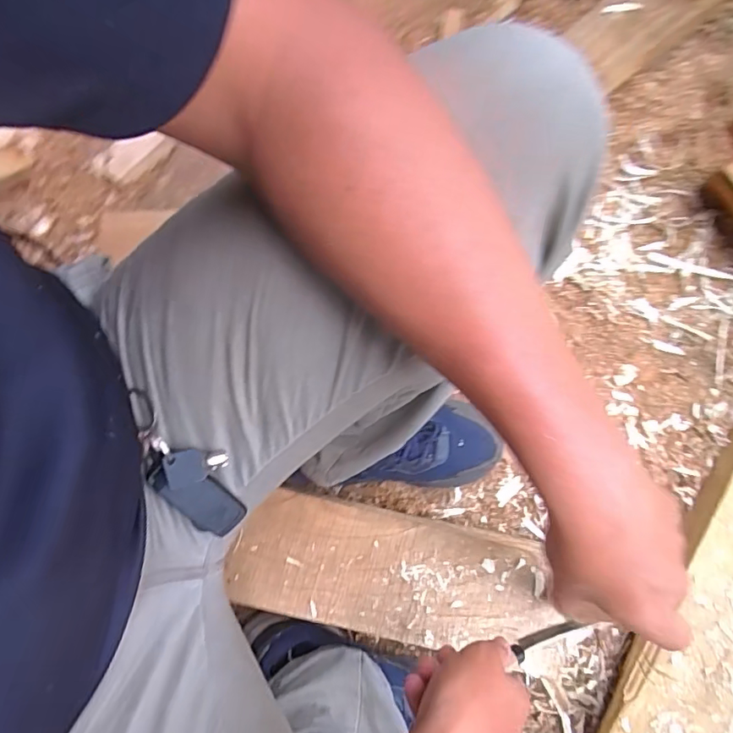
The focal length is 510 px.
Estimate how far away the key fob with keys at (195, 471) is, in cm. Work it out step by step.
Endpoints: (132, 389), (228, 534)
Physical span ≈ 11.5 cm
Span in the image = √((228 − 132)² + (534 − 389)²) = 174 px
Distance from the camera = focal length × physical span / span in the image = 510 × 11.5 / 174 = 33.7 cm
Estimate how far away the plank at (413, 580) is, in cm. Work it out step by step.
Endpoints: (233, 545), (561, 616)
Physical span ≈ 35.2 cm
Span in the image = √((561 − 233)² + (616 − 545)²) = 336 px
Distance from the camera = focal length × physical span / span in the image = 510 × 35.2 / 336 = 53.4 cm
